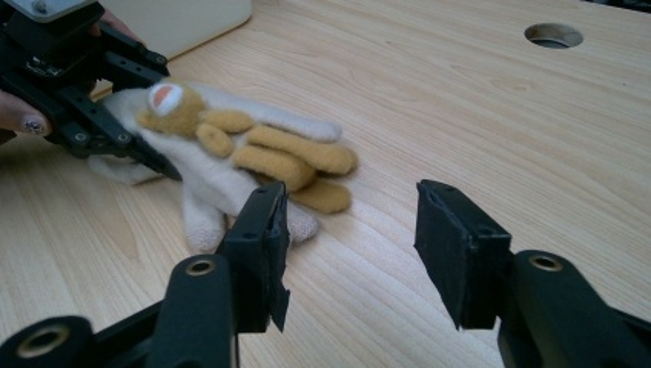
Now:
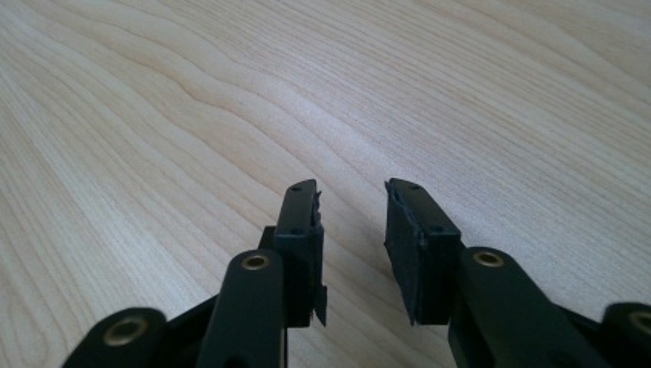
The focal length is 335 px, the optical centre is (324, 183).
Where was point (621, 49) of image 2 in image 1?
[631, 193]
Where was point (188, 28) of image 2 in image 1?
hidden
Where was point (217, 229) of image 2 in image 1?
[355, 305]
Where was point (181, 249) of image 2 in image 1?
[329, 319]
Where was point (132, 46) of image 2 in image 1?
hidden
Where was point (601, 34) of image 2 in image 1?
[615, 181]
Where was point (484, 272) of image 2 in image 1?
on the gripper
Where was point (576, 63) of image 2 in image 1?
[602, 200]
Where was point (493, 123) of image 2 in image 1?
[551, 238]
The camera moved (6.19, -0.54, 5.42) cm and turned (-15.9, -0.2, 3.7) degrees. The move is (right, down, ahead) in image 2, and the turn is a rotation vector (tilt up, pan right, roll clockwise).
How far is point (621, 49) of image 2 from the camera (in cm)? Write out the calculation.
Same point in image 1: (631, 193)
Lens distortion: small
Corrected for the turn = (631, 193) rotated by (15.9, 0.2, -3.7) degrees = (642, 77)
Shift in y = 77 − 49 = 28 px
Pixels from centre = 77 − 183 = -106 px
Depth = (focal length × move down − pixels from centre × move ahead) / shift = (335 × (-0.54) − (-106) × 5.42) / 28 = (-180.9 − (-574.52)) / 28 = 393.62 / 28 = 14.1 cm
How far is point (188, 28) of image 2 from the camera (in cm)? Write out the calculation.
Same point in image 1: hidden, so can't triangulate
Depth by eye ≈ 18.1 cm
